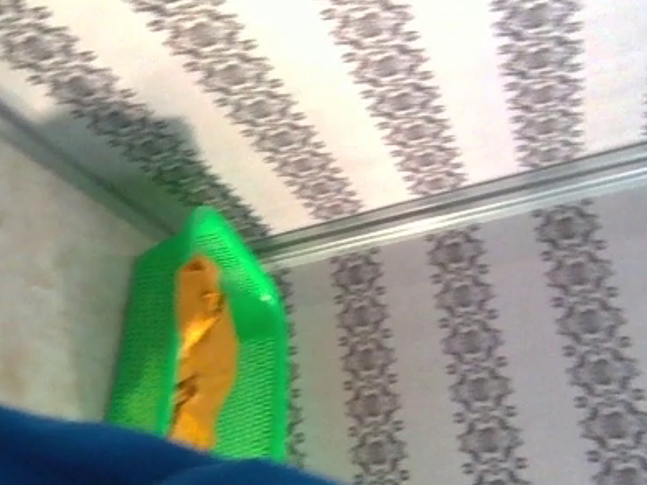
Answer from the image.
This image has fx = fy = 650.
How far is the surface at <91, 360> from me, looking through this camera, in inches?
~25 inches
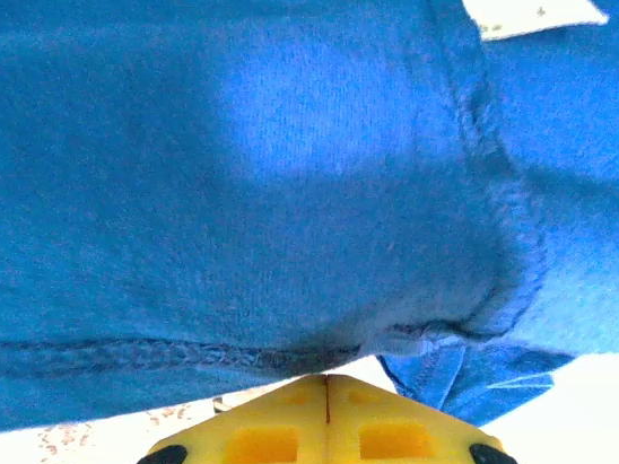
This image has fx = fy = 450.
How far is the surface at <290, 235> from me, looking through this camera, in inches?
~3 inches
